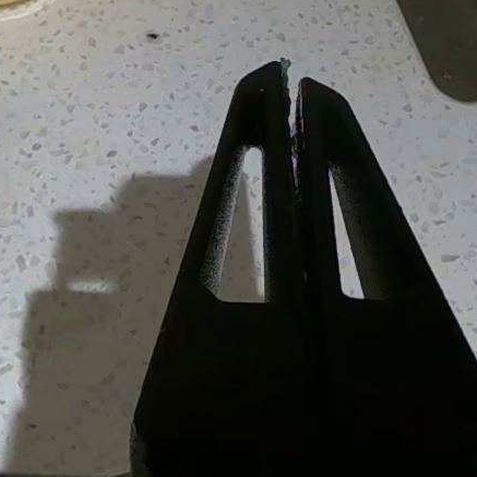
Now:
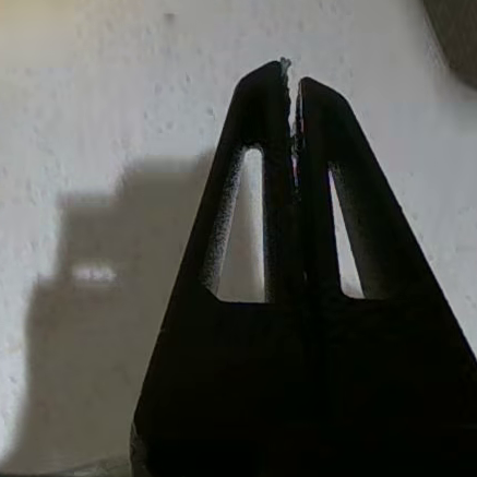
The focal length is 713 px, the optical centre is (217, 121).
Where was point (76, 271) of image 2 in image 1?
[72, 285]
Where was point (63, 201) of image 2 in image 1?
[53, 219]
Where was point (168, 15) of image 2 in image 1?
[151, 32]
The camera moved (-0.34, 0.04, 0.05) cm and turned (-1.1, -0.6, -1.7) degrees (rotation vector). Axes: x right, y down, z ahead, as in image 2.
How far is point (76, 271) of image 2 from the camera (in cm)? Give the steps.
In image 1: (72, 285)
Lens distortion: small
Without the rotation = (72, 285) rotated by (1.1, 0.6, 1.7) degrees = (76, 266)
Parallax in y = 266 - 271 = -5 px, too small to triangulate
Depth by eye: about 26.8 cm
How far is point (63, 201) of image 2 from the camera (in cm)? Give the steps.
In image 1: (53, 219)
Lens distortion: small
Without the rotation = (53, 219) rotated by (1.1, 0.6, 1.7) degrees = (59, 200)
Parallax in x = 59 - 63 = -4 px, too small to triangulate
Depth by eye: about 28.2 cm
